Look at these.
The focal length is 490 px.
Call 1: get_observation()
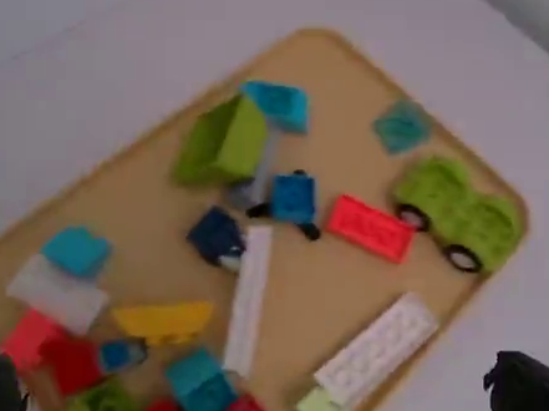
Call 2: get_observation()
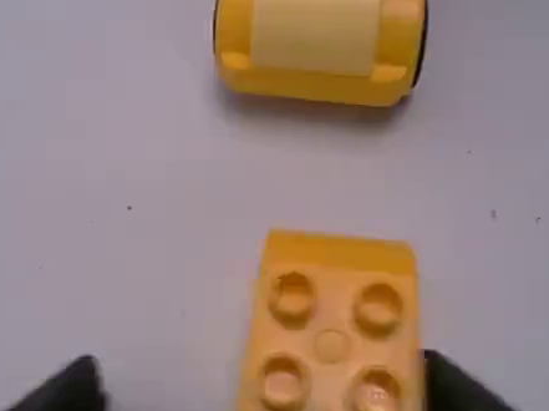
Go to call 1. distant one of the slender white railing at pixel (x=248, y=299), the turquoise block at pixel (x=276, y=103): turquoise block
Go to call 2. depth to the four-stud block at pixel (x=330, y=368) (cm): 8.5
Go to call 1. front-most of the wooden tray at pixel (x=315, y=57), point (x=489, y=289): point (x=489, y=289)
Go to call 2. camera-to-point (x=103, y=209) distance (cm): 13.1
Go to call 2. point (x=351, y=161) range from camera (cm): 13.8
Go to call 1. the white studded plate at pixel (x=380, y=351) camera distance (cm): 34.4
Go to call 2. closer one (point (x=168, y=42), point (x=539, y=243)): point (x=539, y=243)
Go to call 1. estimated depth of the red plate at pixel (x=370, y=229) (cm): 38.2
